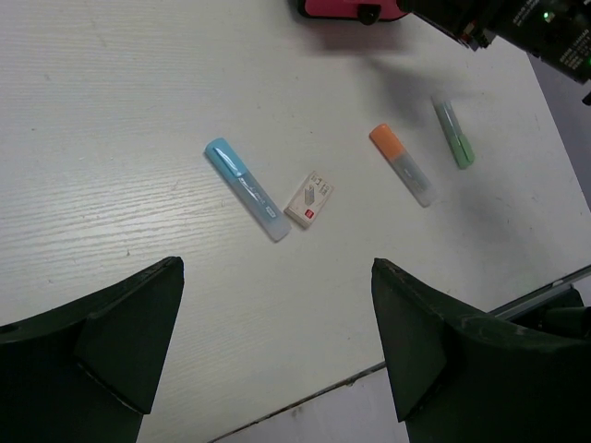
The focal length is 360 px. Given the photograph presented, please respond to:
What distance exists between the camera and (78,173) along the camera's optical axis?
313 millimetres

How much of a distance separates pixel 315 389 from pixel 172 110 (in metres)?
0.310

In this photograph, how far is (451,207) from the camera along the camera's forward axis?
48.9 cm

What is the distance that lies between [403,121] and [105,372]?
19.02 inches

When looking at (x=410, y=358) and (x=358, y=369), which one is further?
(x=358, y=369)

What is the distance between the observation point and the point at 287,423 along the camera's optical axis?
330 millimetres

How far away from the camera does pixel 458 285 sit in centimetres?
46.0

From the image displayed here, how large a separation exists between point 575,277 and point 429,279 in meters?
0.309

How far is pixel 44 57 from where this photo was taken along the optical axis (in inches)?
12.75

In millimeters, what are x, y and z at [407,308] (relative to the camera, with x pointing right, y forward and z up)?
(34, 102, -24)

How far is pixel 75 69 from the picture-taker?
33.2 cm

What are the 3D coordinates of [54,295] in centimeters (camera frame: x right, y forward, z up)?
(-18.6, 28.5, -5.6)

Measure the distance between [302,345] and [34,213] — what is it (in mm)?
264

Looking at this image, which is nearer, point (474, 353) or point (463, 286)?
point (474, 353)

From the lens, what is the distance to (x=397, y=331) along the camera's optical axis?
112 millimetres

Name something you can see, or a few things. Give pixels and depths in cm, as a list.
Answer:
- green pen (454, 133): 51.1 cm

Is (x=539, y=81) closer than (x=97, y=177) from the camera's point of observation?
No

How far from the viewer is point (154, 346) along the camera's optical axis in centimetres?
12.0
